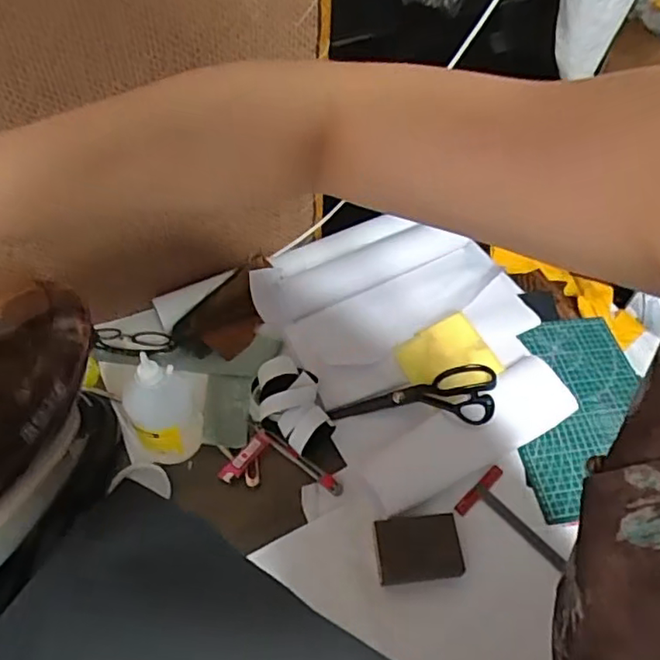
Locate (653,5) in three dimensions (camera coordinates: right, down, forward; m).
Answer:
(0.520, -0.521, 0.955)

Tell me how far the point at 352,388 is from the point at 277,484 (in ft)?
0.544

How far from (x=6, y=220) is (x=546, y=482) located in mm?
694

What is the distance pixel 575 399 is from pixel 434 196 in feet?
2.035

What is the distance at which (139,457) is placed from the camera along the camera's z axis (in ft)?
2.476

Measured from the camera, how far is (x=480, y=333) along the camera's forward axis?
0.886 meters

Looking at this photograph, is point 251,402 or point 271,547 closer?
point 271,547

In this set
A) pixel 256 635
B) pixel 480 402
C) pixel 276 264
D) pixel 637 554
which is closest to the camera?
pixel 637 554

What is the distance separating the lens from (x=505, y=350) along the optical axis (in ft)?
2.905

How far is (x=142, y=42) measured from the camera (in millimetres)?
617

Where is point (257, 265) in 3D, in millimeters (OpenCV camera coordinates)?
(-107, -96, 882)

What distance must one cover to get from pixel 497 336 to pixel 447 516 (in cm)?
30.2

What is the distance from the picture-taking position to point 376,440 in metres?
0.777

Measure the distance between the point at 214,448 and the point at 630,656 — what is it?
60.2 cm

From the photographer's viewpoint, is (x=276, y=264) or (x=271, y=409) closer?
(x=271, y=409)

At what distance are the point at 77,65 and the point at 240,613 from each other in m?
0.549

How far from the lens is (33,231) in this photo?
0.289m

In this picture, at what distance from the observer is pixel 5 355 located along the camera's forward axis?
0.377 metres

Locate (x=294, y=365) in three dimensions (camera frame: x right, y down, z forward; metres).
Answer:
(-0.048, 0.048, 0.805)

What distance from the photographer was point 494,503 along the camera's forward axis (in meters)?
0.740

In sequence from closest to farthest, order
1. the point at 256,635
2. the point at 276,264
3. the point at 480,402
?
the point at 256,635
the point at 480,402
the point at 276,264

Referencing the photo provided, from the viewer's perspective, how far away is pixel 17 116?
2.023 feet

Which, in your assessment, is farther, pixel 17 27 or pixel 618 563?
pixel 17 27
